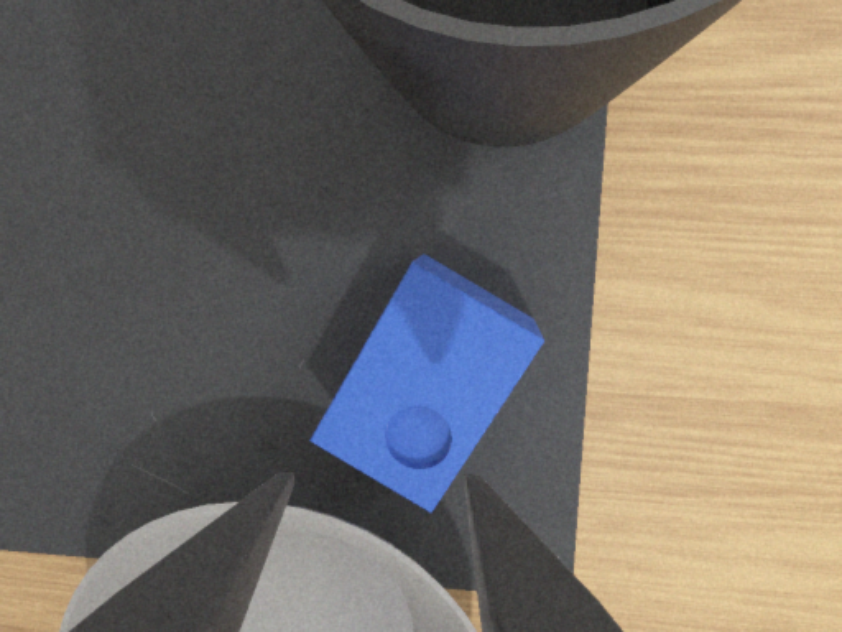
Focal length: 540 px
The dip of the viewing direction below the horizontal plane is 78°.
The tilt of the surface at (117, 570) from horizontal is 56°.
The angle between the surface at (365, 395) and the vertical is 90°.
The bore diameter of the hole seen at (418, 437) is 1 in.
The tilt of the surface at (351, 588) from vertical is 90°.
